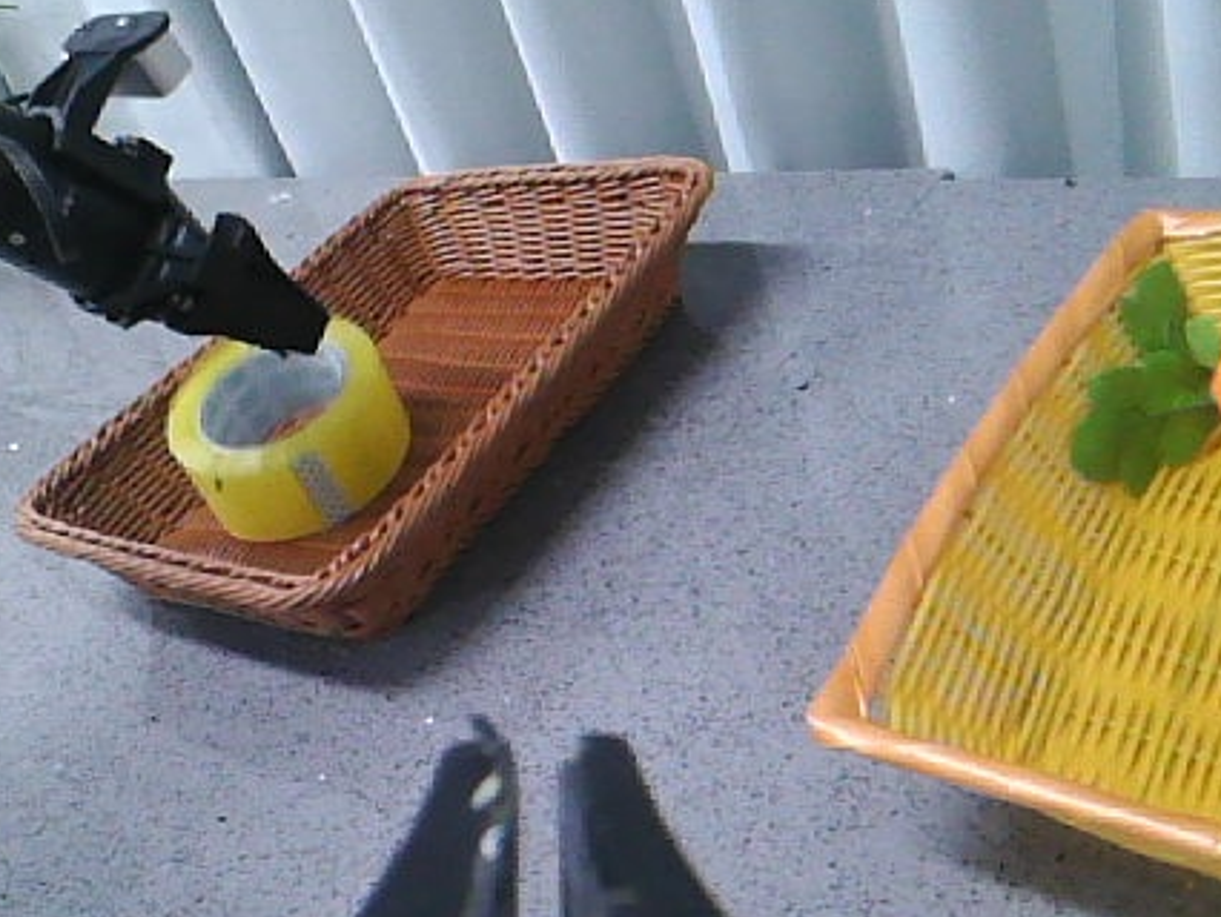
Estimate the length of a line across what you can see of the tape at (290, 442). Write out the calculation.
Real span ≈ 10.4 cm
Edge pixels: (190, 472), (391, 381)
Span in the image = √((391 − 190)² + (472 − 381)²) = 221 px
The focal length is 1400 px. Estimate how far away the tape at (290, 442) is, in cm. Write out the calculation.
Depth = focal length × real span ÷ span in the image = 1400 × 10.4 ÷ 221 = 65.9 cm
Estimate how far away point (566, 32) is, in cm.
89.2
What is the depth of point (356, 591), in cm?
56.0
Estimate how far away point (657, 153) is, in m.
0.908
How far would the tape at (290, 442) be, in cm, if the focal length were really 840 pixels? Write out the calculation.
Depth = focal length × real span ÷ span in the image = 840 × 10.4 ÷ 221 = 39.5 cm
